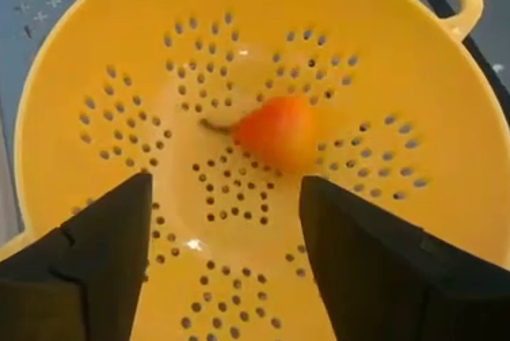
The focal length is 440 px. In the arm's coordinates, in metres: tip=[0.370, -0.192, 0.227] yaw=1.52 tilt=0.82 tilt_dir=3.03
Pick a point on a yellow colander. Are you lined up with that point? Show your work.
Yellow colander: at (117, 101)
Going straight down, the gripper lands at: (204, 248)
Offset right in the image ≈ -0.038 m
Offset up in the image ≈ 0.049 m
Image right, in the arm's axes = (cos(yaw), sin(yaw)) = (cos(1.52), sin(1.52)) = (0.051, 0.999)
Image up, in the arm's axes = (-sin(yaw), cos(yaw)) = (-0.999, 0.051)
Move = offset right · image right + offset up · image up = -0.038 · (0.051, 0.999) + 0.049 · (-0.999, 0.051) = (-0.051, -0.035) m
Goal = tip + move = (0.370, -0.192) + (-0.051, -0.035) = (0.319, -0.227) m
Length of the move = √((-0.051)² + (-0.035)²) = 0.062 m
Lined up (within 0.02 m)? 0.062 ≥ 0.02, so no
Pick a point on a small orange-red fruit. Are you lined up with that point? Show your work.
Small orange-red fruit: at (276, 133)
Going straight down, the gripper lands at: (204, 248)
Offset right in the image ≈ 0.029 m
Offset up in the image ≈ 0.046 m
Image right, in the arm's axes = (cos(yaw), sin(yaw)) = (cos(1.52), sin(1.52)) = (0.051, 0.999)
Image up, in the arm's axes = (-sin(yaw), cos(yaw)) = (-0.999, 0.051)
Move = offset right · image right + offset up · image up = 0.029 · (0.051, 0.999) + 0.046 · (-0.999, 0.051) = (-0.044, 0.031) m
Goal = tip + move = (0.370, -0.192) + (-0.044, 0.031) = (0.326, -0.161) m
Length of the move = √((-0.044)² + 0.031²) = 0.054 m
Lined up (within 0.02 m)? 0.054 ≥ 0.02, so no
